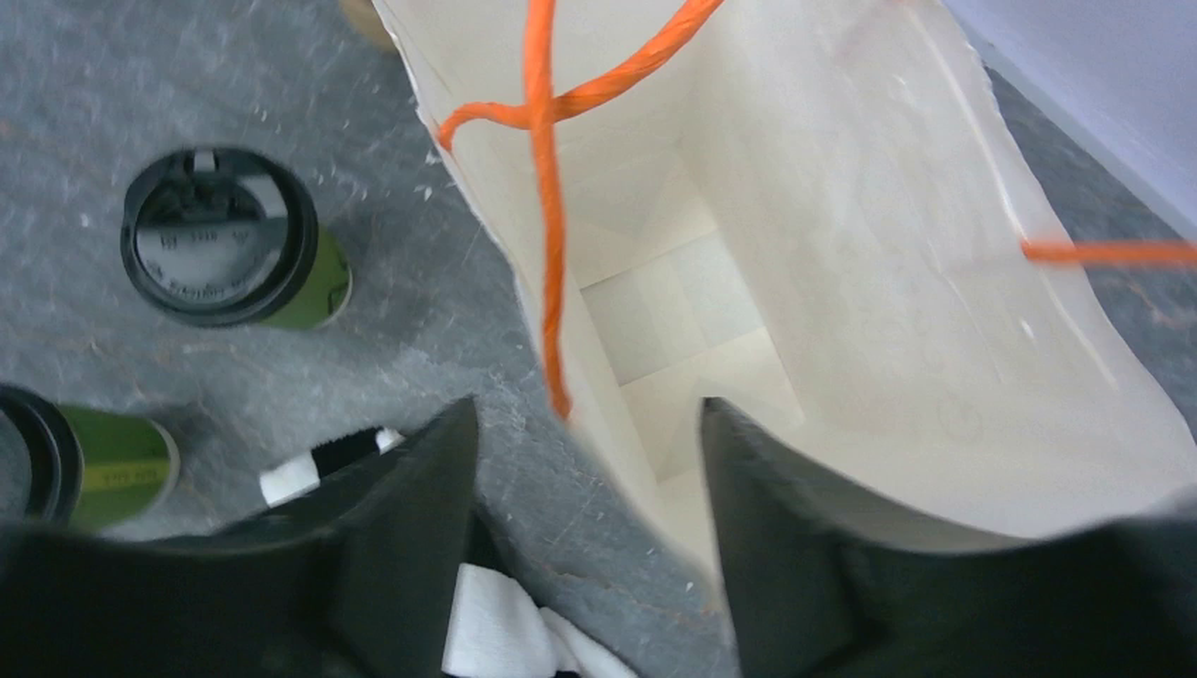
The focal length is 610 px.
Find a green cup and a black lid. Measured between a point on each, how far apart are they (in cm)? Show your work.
Green cup: pixel (102, 455), depth: about 30.1 cm
Black lid: pixel (218, 233), depth: about 28.6 cm
Difference across the image: about 12.7 cm
Depth difference = 30.1 - 28.6 = 1.5 cm
Distance = sqrt(difference across the image^2 + depth difference^2) = sqrt(12.7^2 + 1.5^2) = 12.8 cm
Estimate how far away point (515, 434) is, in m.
0.396
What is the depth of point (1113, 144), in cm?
45.9
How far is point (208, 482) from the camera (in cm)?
37.9
